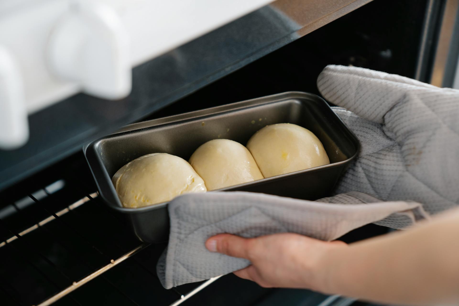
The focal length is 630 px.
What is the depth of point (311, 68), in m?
0.760
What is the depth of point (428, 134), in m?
0.549
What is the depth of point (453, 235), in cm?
38.6
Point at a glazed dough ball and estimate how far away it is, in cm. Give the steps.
Location: (155, 180)
Opposite edges: (114, 184), (198, 175)
Size in the image = √((198 - 114)² + (184 - 175)²) = 84 px
Actual size ≈ 7.9 cm
Distance = focal length × actual size / size in the image = 630 × 7.9 / 84 = 59.2 cm
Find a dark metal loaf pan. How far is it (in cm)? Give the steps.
Location: (230, 129)
Opposite edges: (92, 170), (350, 131)
Size in the image = √((350 - 92)² + (170 - 131)²) = 261 px
Actual size ≈ 25.9 cm
Distance = focal length × actual size / size in the image = 630 × 25.9 / 261 = 62.5 cm
